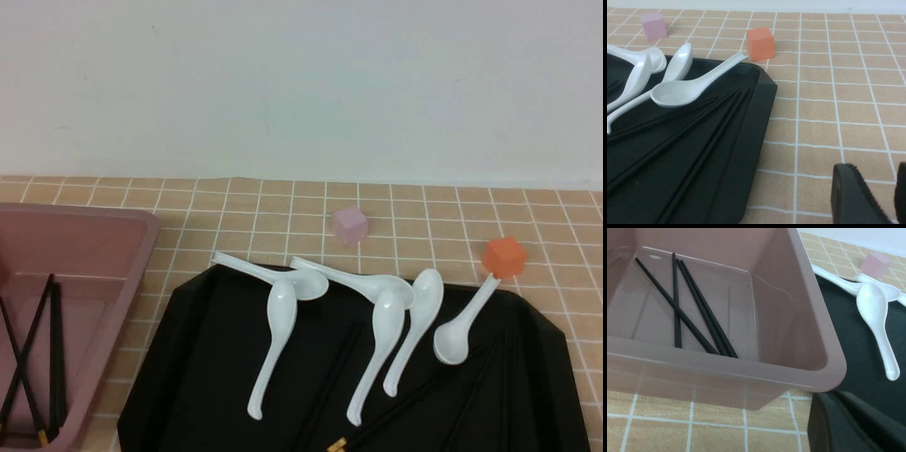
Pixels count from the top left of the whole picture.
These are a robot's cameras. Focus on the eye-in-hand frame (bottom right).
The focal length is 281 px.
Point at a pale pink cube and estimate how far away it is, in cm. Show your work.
Location: (875, 263)
Edge pixels: (865, 258), (886, 272)
Span in pixels = sqrt((886 - 865)^2 + (272 - 258)^2) = 25 px
True span: about 4.7 cm
Depth = focal length * true span / span in pixels = 281 * 4.7 / 25 = 52.8 cm
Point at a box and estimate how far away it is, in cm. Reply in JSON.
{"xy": [793, 305], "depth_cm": 27.3}
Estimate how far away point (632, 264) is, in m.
0.361
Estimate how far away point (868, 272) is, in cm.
53.6
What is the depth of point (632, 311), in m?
0.304
